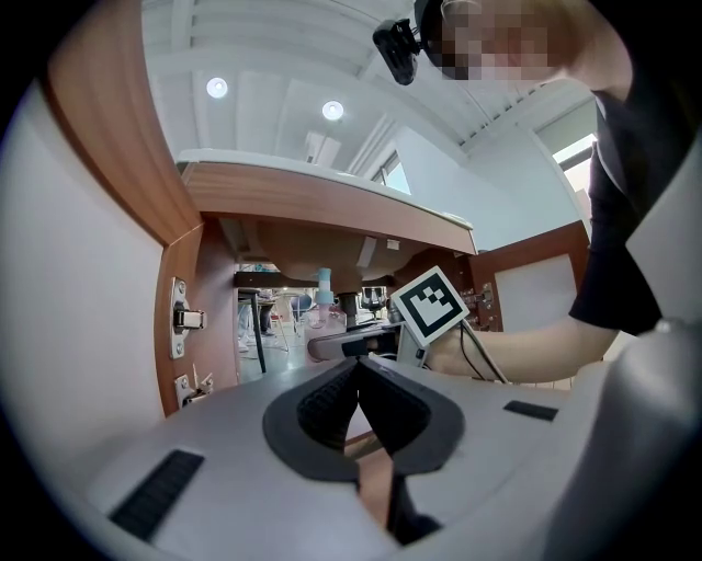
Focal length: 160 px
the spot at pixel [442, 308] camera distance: 6.5 in
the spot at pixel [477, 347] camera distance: 6.1 in
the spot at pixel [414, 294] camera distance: 6.8 in
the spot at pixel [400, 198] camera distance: 10.6 in
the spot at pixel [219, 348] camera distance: 10.0 in
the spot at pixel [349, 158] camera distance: 193.3 in
